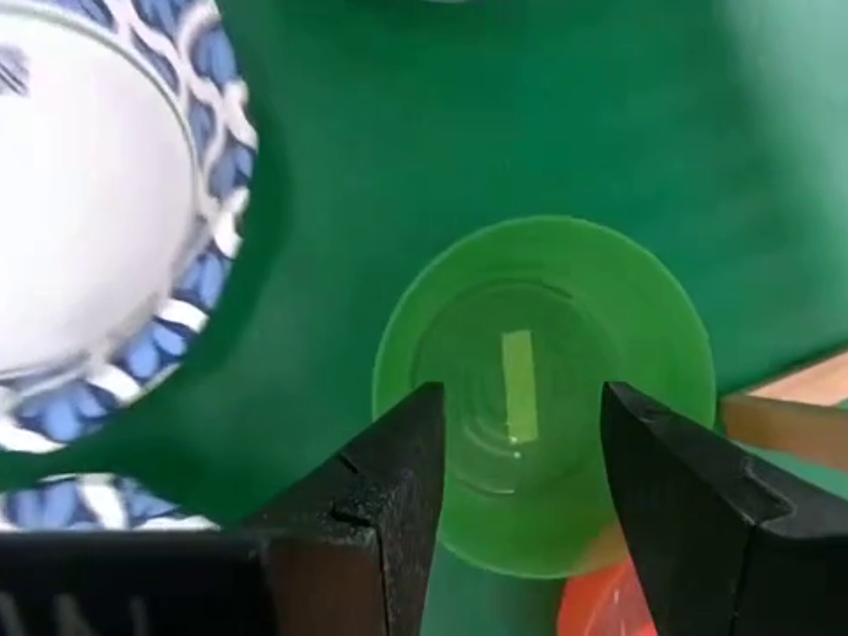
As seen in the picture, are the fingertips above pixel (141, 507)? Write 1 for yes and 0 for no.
1.
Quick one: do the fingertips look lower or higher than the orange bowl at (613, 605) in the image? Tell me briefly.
The fingertips are higher in the image.
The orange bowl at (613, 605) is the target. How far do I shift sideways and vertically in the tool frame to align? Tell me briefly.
Move 0.03 m right and 0.10 m down.
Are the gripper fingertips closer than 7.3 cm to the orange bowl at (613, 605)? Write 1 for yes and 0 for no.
0
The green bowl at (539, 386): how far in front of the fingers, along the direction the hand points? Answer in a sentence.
For the fingertips to be even with the green bowl at (539, 386), the arm must advance 0.11 m.
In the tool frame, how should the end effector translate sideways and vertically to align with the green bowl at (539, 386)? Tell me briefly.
It's 0.01 m right and 0.05 m down.
